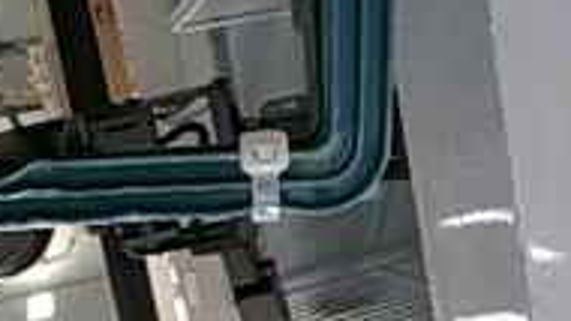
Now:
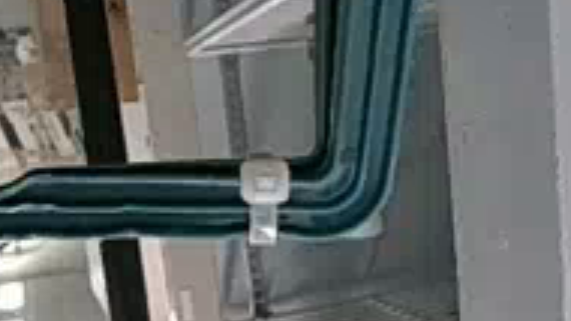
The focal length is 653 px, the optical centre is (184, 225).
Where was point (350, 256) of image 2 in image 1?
[358, 230]
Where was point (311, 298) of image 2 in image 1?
[318, 273]
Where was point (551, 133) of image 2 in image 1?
[483, 11]
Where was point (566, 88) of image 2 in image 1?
out of view
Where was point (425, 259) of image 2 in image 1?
hidden
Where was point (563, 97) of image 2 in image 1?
out of view
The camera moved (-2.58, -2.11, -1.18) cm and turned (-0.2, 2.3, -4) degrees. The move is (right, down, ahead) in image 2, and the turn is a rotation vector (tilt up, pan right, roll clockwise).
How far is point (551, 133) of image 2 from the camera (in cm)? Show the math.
Same point in image 1: (483, 11)
Lens distortion: small
Corrected for the turn = (483, 11) rotated by (0.2, -2.3, 4) degrees = (466, 32)
Shift in y = 32 − 133 = -101 px
Pixels from centre = 32 − 225 = -193 px
Depth = (focal length × move down − pixels from centre × move ahead) / shift = (653 × (-2.11) − (-193) × (-1.18)) / (-101) = (-1377.83 − 227.74) / (-101) = -1605.57 / (-101) = 15.9 cm
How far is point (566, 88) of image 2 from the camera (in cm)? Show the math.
Same point in image 1: out of view, so can't triangulate
Depth by eye ≈ 15.6 cm
